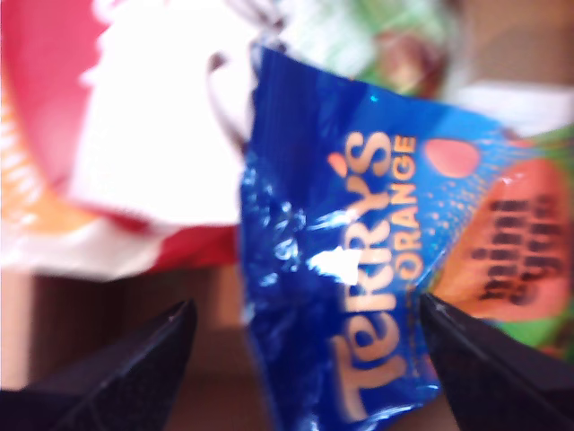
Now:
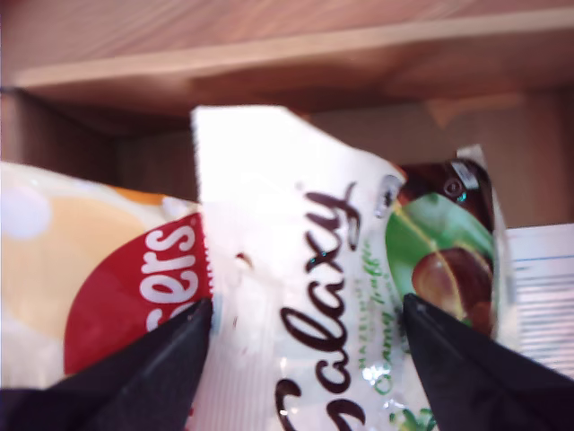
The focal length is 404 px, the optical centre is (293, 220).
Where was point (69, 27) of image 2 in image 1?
out of view
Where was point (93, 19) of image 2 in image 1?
out of view
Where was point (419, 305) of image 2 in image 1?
on the gripper
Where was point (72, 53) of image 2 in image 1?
out of view
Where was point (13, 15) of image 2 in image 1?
out of view
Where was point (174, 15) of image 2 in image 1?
out of view
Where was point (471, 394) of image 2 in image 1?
on the gripper
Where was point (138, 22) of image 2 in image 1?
out of view
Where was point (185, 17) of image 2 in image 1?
out of view
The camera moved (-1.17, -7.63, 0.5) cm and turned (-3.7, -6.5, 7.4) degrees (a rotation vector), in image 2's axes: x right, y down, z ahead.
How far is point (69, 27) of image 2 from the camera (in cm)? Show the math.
In image 1: out of view, so can't triangulate
Depth ~ 17.6 cm
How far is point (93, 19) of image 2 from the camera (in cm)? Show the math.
In image 1: out of view, so can't triangulate
Depth ~ 17.6 cm
